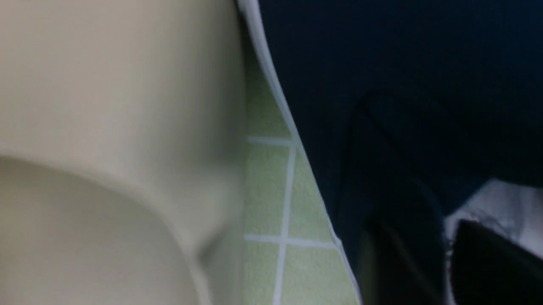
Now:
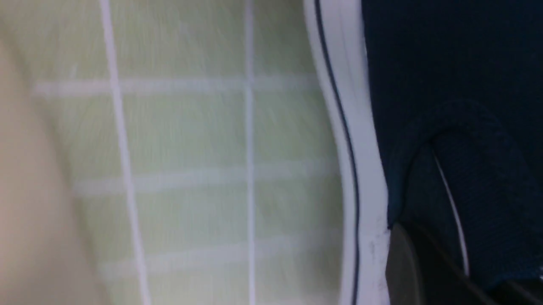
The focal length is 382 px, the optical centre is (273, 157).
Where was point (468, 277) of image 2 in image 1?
on the gripper
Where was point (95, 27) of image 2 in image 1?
out of view
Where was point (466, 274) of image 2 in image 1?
on the gripper
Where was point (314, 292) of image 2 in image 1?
out of view
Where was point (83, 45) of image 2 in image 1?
out of view
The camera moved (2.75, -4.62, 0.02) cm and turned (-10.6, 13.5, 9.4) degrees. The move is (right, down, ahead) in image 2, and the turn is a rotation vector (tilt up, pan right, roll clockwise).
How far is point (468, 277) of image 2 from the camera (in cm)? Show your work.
In image 1: it moves with the camera, so can't triangulate
Estimated depth ≈ 9.2 cm
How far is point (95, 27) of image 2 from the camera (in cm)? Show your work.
In image 1: out of view, so can't triangulate
Estimated depth ≈ 12.6 cm
